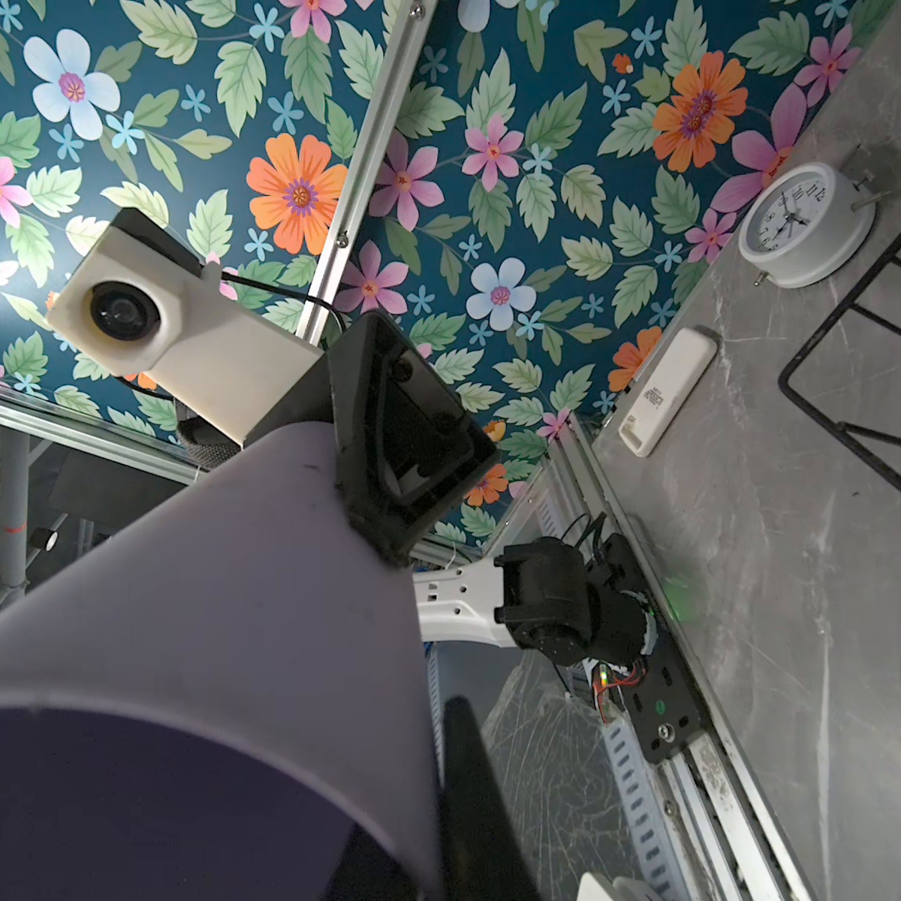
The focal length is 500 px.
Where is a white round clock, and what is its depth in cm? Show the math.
Pixel: (812, 217)
Edge pixels: (761, 193), (849, 258)
Size in pixels = sqrt((849 - 761)^2 + (258 - 193)^2) = 109 px
Actual size: about 9.3 cm
Depth = focal length * actual size / size in pixels = 500 * 9.3 / 109 = 42.7 cm
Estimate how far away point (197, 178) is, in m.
0.565
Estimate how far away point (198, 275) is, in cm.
18.3
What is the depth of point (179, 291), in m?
0.175
